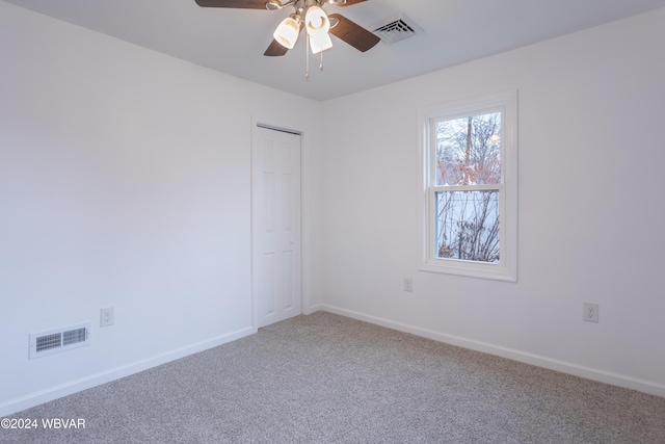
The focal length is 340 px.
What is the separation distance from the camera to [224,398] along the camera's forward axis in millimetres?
2240

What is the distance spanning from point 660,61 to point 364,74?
2113mm

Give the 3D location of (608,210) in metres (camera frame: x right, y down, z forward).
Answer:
(1.93, -0.08, 2.40)

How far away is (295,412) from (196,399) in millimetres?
669

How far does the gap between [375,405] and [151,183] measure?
7.59 feet

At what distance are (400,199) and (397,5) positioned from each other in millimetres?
1751

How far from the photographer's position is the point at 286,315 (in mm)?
3855

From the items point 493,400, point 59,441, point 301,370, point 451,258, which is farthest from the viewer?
point 451,258

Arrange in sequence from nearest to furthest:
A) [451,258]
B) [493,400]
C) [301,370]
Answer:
[493,400] < [301,370] < [451,258]

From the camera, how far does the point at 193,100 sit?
9.74 ft

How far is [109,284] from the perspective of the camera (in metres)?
2.50

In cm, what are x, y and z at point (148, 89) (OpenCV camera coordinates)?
(-145, -104, 270)

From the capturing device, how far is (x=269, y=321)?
3668 millimetres

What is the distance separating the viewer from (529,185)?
8.92 ft

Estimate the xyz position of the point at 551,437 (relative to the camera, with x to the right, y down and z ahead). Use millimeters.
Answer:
(1176, 1156, 1844)

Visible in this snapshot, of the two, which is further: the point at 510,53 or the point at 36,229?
the point at 510,53

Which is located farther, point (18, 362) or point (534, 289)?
point (534, 289)

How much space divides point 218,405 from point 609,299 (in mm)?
2746

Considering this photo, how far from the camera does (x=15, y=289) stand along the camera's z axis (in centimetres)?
212

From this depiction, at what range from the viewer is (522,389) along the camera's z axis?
91.7 inches

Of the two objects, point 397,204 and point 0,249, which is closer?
point 0,249

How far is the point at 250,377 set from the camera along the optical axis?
2.51 m

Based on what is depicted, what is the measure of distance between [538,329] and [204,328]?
2.79 meters
